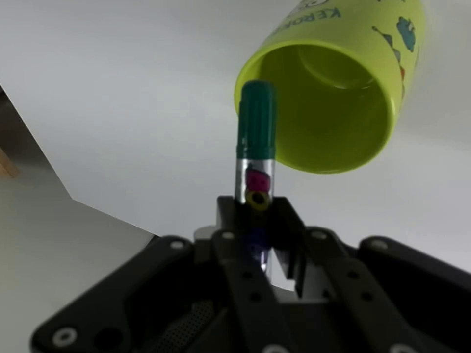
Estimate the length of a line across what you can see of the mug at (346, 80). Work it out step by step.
True size: about 7.1 cm
Edges: (258, 49), (402, 100)
Size in pixels = sqrt((402 - 258)^2 + (100 - 49)^2) = 153 px
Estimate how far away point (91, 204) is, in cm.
75.3
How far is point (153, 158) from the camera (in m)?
0.50
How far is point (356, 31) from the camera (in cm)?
16.7
